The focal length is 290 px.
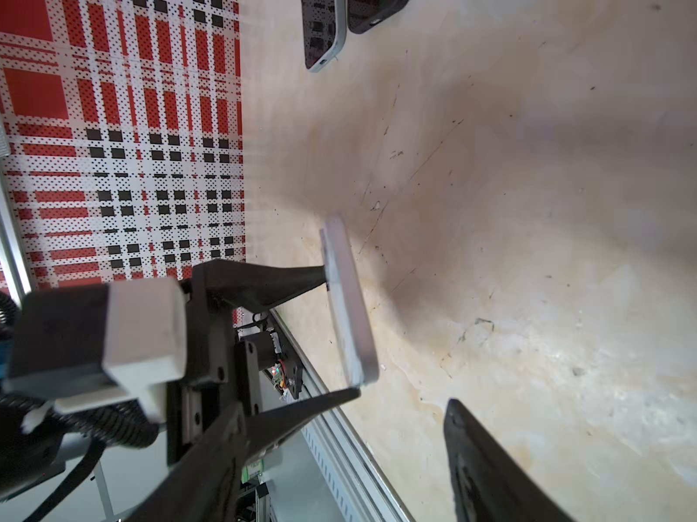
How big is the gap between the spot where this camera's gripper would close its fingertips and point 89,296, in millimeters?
92

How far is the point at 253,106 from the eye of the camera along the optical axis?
1.753 ft

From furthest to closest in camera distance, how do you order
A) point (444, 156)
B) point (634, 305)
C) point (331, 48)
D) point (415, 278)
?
point (331, 48) → point (415, 278) → point (444, 156) → point (634, 305)

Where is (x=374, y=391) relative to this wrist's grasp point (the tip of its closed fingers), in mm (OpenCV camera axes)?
(30, 74, 203)

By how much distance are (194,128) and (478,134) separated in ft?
2.132

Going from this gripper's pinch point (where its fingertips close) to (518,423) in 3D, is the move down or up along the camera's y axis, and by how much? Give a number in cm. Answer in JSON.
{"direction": "down", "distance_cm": 4.0}

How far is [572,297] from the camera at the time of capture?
0.144 meters

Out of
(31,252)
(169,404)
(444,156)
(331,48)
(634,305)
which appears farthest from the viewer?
(31,252)

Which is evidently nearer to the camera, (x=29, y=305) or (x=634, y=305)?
(x=29, y=305)

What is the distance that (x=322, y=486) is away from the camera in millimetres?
442

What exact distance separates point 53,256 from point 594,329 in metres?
0.830

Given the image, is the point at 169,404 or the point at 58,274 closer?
the point at 169,404

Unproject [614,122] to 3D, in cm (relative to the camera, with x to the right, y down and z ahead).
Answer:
(11.0, -5.4, 12.3)

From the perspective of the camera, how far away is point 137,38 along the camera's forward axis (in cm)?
53.5

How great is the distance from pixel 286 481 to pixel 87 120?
0.770 meters

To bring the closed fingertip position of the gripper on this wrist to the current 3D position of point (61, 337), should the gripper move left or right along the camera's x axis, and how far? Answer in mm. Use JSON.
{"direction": "left", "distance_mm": 87}

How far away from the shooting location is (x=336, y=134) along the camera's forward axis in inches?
12.06

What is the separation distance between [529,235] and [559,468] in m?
0.116

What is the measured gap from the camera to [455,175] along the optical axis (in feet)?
0.626

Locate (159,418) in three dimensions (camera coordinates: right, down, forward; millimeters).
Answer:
(-105, 82, 162)

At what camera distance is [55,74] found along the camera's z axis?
0.494 metres

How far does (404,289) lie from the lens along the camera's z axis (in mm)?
245

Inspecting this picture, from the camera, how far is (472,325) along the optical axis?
7.60 inches

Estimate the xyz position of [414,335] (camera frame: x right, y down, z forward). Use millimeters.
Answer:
(54, 56, 240)

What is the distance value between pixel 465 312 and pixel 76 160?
725mm

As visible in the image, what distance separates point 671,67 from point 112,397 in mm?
232

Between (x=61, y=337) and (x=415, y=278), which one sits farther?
(x=415, y=278)
